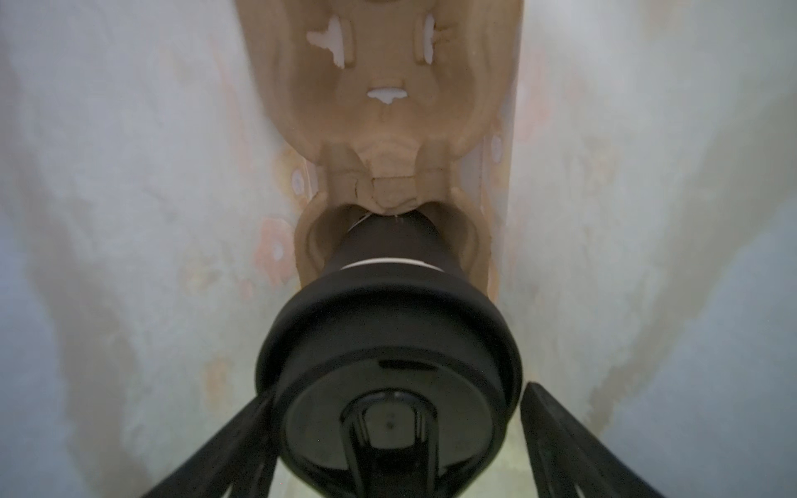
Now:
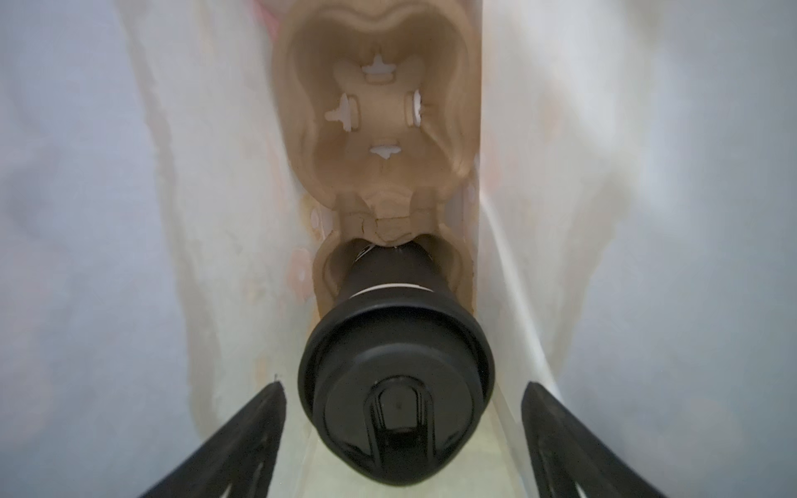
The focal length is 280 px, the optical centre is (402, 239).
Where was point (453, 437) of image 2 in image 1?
moved
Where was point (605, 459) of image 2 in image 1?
on the gripper
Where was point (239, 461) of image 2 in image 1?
on the gripper
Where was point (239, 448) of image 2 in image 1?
on the gripper
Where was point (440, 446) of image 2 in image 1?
moved
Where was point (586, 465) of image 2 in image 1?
on the gripper
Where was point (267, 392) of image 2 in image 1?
on the gripper
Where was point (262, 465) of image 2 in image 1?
on the gripper
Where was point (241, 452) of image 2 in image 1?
on the gripper
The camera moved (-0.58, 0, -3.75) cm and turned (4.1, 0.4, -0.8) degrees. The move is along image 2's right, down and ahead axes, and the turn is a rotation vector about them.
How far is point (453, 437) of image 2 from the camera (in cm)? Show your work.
In image 1: it moved, so can't triangulate
Estimated depth ≈ 11.8 cm
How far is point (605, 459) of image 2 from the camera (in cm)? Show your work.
In image 1: it moves with the camera, so can't triangulate
Estimated depth ≈ 6.4 cm
